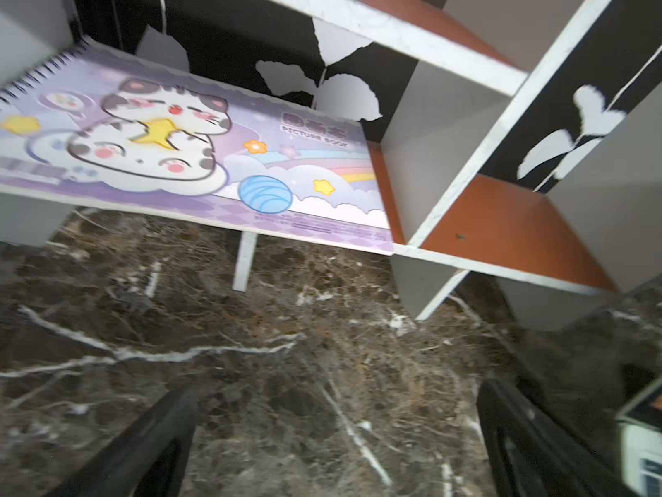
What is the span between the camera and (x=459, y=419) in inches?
11.08

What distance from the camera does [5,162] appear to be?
15.7 cm

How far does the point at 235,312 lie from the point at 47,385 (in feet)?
0.451

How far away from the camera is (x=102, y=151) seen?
0.598 ft

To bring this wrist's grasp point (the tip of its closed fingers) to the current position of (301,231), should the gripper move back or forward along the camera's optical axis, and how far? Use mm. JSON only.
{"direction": "forward", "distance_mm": 97}

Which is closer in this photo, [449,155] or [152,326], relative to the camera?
[449,155]

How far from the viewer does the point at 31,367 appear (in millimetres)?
205

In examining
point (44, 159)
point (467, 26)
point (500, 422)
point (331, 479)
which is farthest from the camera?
point (331, 479)

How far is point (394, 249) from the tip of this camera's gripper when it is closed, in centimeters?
13.2

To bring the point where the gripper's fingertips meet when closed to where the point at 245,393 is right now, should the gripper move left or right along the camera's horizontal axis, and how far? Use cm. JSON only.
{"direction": "left", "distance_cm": 7.1}

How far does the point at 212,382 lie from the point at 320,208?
0.163 metres

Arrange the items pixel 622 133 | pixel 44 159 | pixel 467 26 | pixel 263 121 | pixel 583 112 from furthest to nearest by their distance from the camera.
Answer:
pixel 583 112
pixel 622 133
pixel 263 121
pixel 467 26
pixel 44 159

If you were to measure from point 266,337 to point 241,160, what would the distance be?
155mm

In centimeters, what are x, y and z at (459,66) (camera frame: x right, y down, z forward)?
(6.4, -8.5, 13.7)

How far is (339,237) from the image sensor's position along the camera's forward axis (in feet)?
0.661

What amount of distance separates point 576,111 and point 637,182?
214mm

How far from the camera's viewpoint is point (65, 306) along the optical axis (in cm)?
23.6

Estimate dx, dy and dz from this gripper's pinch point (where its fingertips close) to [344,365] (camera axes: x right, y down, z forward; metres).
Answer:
(0.013, 0.060, 0.182)

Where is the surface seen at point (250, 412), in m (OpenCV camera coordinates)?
(-0.066, 0.125, 0.231)

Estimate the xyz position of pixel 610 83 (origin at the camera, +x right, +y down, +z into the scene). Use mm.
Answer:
(410, -226, 405)

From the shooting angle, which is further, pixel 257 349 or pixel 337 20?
pixel 257 349

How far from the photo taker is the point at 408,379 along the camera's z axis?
0.956ft

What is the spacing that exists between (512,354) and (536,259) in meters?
0.142

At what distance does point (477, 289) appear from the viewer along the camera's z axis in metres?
0.411

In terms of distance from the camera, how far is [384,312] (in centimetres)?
33.3

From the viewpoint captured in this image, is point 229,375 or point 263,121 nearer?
point 229,375

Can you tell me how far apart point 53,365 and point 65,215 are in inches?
5.92
